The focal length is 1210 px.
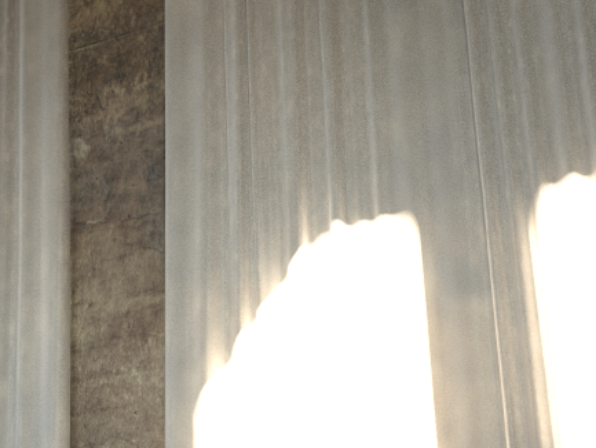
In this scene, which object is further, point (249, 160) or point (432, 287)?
point (249, 160)

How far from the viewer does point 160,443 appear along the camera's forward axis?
9201 mm

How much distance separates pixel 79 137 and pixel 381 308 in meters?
3.43

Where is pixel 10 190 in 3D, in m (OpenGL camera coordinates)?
(-2.52, 0.29, -10.49)

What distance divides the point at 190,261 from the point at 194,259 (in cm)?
4

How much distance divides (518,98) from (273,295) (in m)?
2.26

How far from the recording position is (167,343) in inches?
364

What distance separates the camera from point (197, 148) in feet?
31.9

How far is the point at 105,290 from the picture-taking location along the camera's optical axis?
987 centimetres

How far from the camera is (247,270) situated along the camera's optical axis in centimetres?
917

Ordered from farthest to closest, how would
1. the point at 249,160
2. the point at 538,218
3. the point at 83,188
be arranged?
the point at 83,188
the point at 249,160
the point at 538,218

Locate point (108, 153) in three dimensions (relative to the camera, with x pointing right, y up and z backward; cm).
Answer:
(-163, 60, -1032)

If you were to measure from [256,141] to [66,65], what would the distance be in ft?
7.35

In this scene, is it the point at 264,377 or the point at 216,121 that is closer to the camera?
the point at 264,377

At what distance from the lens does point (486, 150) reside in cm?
861

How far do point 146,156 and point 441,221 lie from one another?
278cm

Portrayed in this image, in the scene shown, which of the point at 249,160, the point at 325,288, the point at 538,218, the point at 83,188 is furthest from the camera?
the point at 83,188

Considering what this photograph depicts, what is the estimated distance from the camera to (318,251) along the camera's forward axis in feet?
29.5

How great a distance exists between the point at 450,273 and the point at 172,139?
2.70m

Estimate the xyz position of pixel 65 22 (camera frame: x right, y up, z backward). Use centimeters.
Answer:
(-209, 180, -1083)

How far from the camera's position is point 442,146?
8806 mm

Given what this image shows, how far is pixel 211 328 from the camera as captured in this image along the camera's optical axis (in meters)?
9.13
